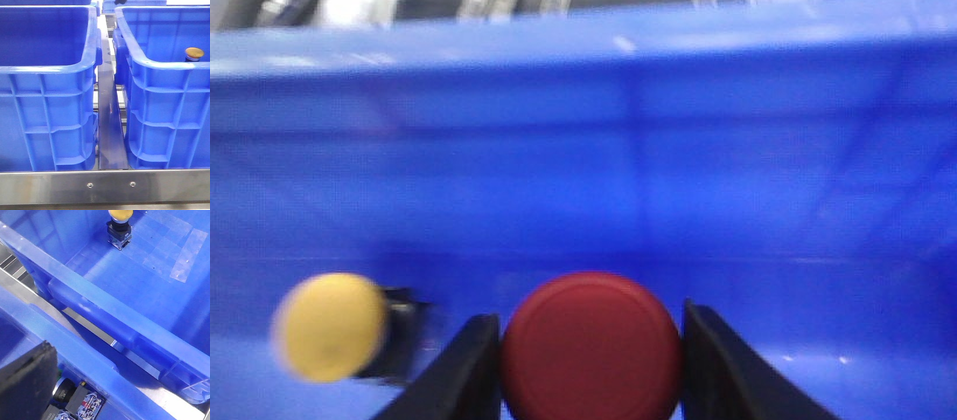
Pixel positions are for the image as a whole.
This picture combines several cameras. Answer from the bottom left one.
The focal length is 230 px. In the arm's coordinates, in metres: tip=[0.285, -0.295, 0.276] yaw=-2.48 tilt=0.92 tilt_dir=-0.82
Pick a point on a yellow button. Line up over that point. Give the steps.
Yellow button: pixel (120, 211)
Going straight down, the gripper lands at: (138, 395)
Gap right in the picture ≈ -0.030 m
Gap up in the picture ≈ 0.272 m
Picture right, in the arm's axes = (cos(yaw), sin(yaw)) = (cos(-2.48), sin(-2.48)) = (-0.789, -0.614)
Picture up, in the arm's axes = (-sin(yaw), cos(yaw)) = (0.614, -0.789)
Move = gap right * picture right + gap up * picture up = -0.030 * (-0.789, -0.614) + 0.272 * (0.614, -0.789) = (0.191, -0.196) m
Goal = tip + move = (0.285, -0.295) + (0.191, -0.196) = (0.476, -0.491) m
Distance to move = sqrt(0.191^2 + (-0.196)^2) = 0.274 m
Lined up before moving (within 0.02 m)? 0.274 >= 0.02, so no
